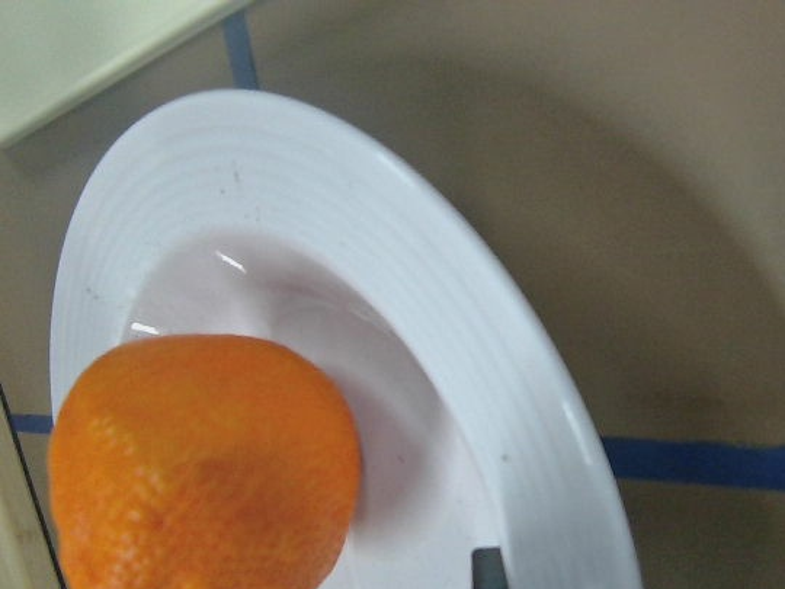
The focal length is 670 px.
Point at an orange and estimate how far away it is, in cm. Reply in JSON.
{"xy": [205, 454], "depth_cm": 12.8}
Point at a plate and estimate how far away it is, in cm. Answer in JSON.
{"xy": [243, 214], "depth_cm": 15.2}
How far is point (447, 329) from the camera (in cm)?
12.2
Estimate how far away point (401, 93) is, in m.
0.157
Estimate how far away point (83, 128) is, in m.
0.235
